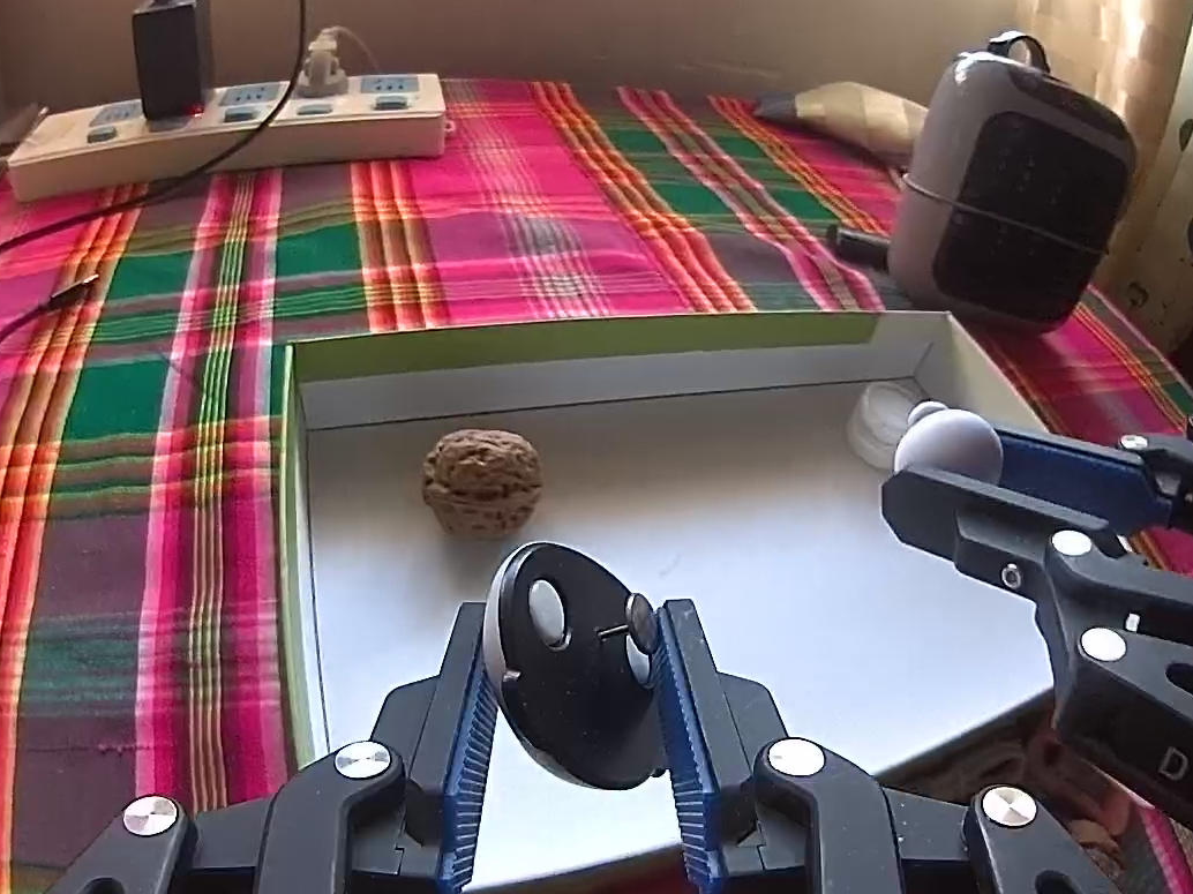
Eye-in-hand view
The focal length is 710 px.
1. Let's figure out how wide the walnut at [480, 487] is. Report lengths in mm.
around 31 mm
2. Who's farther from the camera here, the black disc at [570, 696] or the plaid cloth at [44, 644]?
the plaid cloth
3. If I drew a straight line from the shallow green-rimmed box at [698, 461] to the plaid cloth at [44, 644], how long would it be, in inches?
around 8.0 in
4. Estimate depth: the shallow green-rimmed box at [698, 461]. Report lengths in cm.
around 22.3 cm
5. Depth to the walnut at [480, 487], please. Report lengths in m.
around 0.175 m
